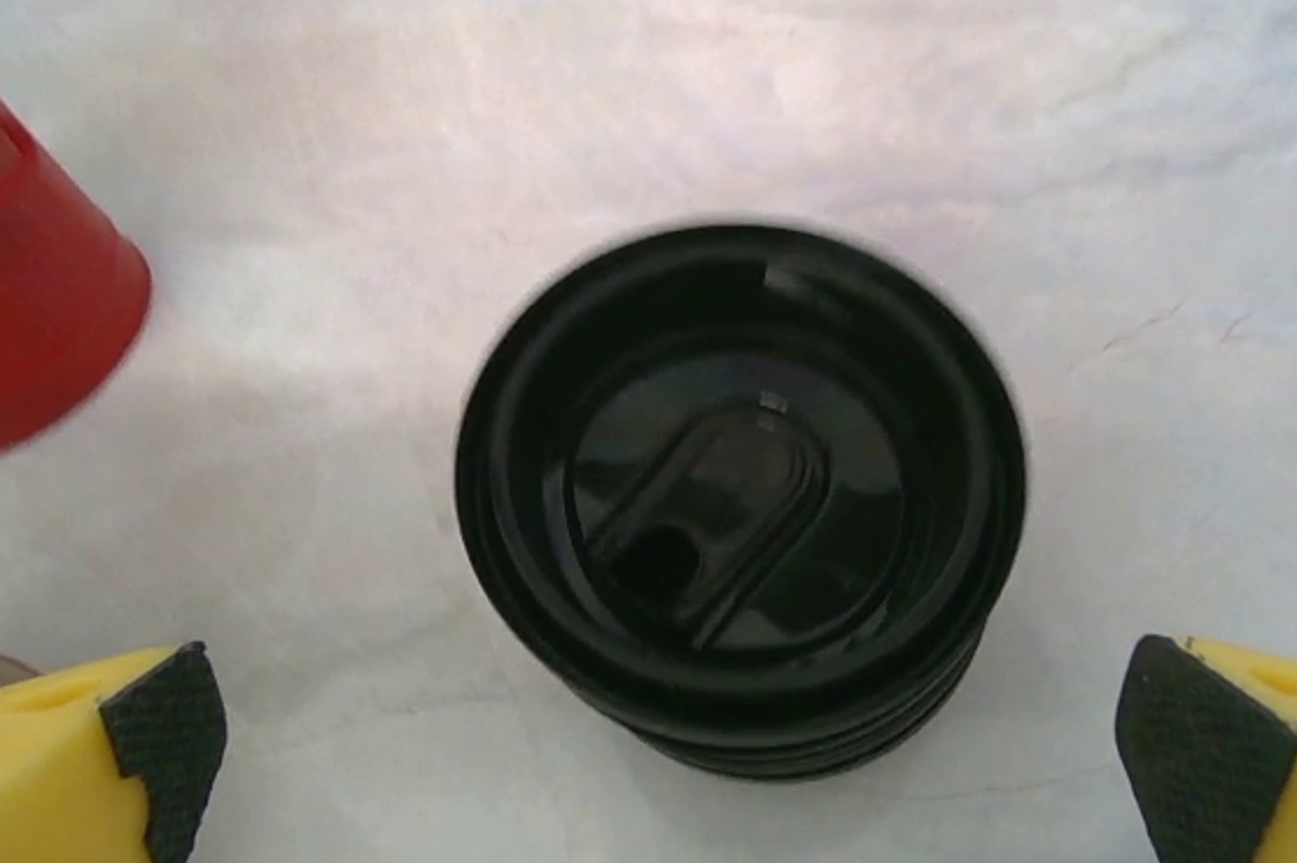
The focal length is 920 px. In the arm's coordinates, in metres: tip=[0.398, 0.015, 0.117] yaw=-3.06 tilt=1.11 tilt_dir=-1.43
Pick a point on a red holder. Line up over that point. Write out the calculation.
Red holder: at (3, 285)
Spot straight below the gripper: (729, 855)
Offset right in the picture ≈ -0.176 m
Offset up in the picture ≈ 0.124 m
Picture right, in the arm's axes = (cos(yaw), sin(yaw)) = (cos(-3.06), sin(-3.06)) = (-0.997, -0.082)
Picture up, in the arm's axes = (-sin(yaw), cos(yaw)) = (0.082, -0.997)
Move = offset right × picture right + offset up × picture up = -0.176 × (-0.997, -0.082) + 0.124 × (0.082, -0.997) = (0.186, -0.109) m
Goal = tip + move = (0.398, 0.015) + (0.186, -0.109) = (0.584, -0.094) m
Distance to move = √(0.186² + (-0.109)²) = 0.216 m
Lined up before the move (within 0.02 m)? 0.216 ≥ 0.02, so no
